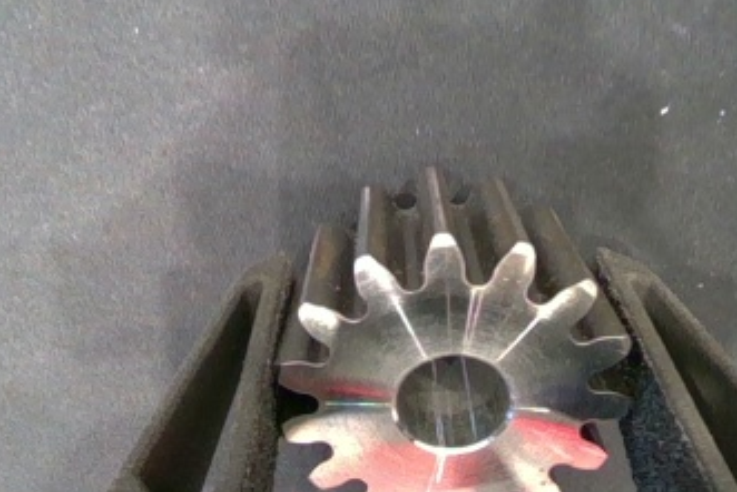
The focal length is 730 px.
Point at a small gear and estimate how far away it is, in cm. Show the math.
Position in the image: (455, 337)
Edge pixels: (296, 315), (627, 398)
Apparent span = sqrt((627 - 296)**2 + (398 - 315)**2) = 341 px
True span ~ 4.6 cm
Depth = focal length * true span / apparent span = 730 * 4.6 / 341 = 9.8 cm
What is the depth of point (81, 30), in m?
0.118
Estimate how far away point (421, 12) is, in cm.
11.3
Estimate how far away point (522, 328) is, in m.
0.094
